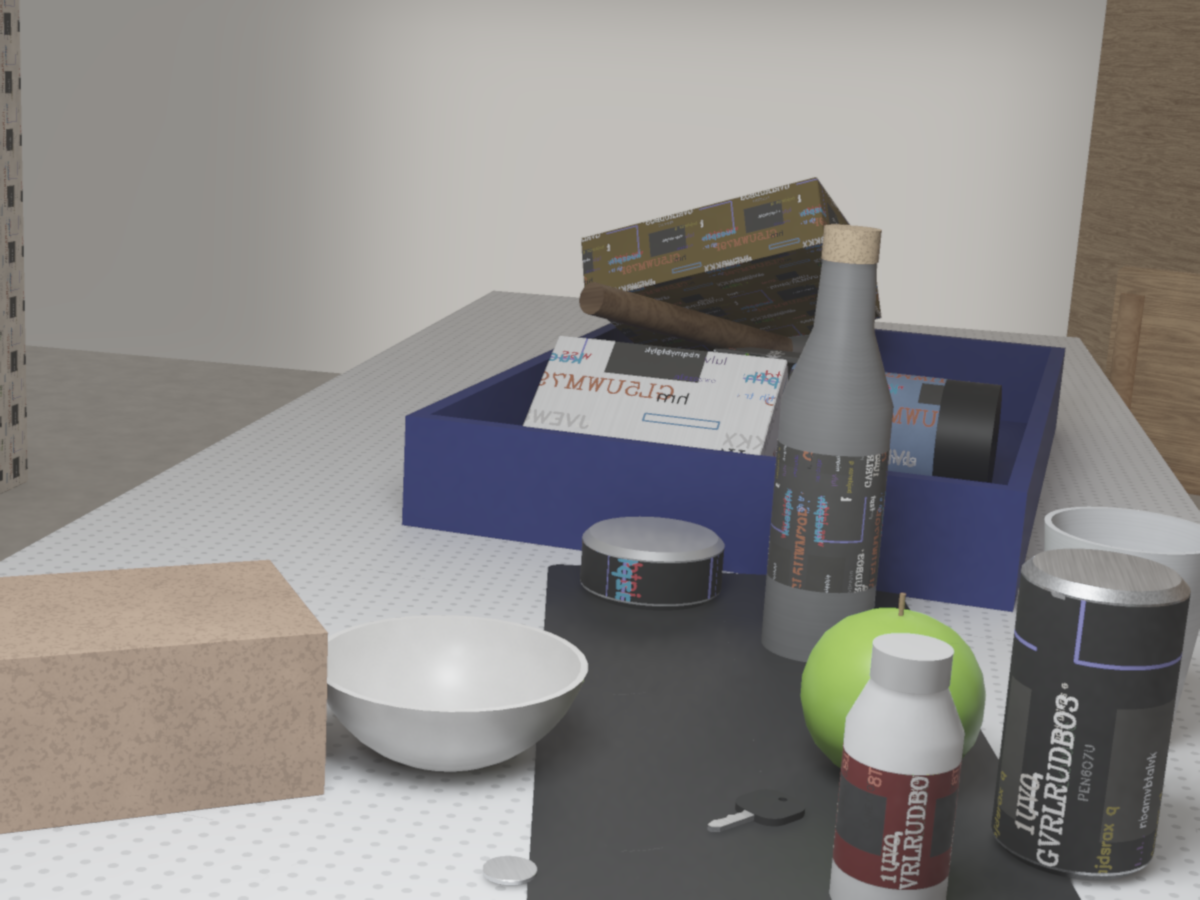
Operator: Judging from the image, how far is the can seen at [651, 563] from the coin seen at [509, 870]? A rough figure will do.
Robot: The segment joining the can seen at [651, 563] and the coin seen at [509, 870] has a length of 34cm.
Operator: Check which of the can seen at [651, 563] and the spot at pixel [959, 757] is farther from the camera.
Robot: From the camera's viewpoint, the farther of the can seen at [651, 563] and the spot at pixel [959, 757] is the can seen at [651, 563].
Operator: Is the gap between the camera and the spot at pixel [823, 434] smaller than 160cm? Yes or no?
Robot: Yes
